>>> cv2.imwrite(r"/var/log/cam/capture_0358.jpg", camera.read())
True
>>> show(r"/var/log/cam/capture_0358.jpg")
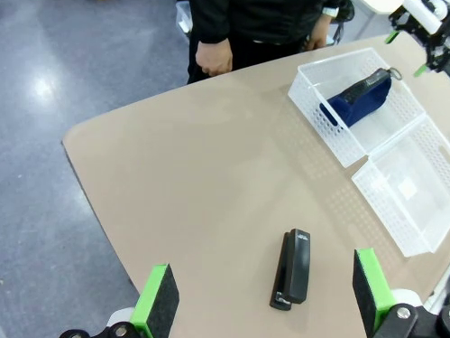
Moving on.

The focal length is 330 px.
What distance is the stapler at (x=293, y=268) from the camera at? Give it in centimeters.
43.4 cm
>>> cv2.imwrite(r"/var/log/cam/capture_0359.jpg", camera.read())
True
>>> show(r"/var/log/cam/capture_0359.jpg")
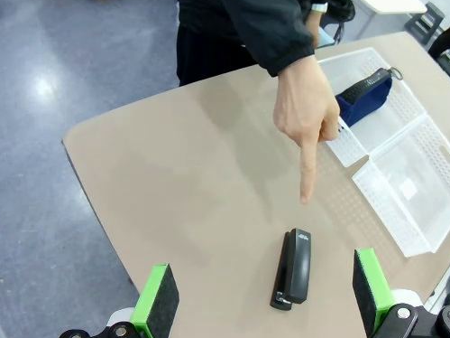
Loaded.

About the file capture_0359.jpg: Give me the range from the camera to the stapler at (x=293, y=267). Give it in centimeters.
43.5 cm
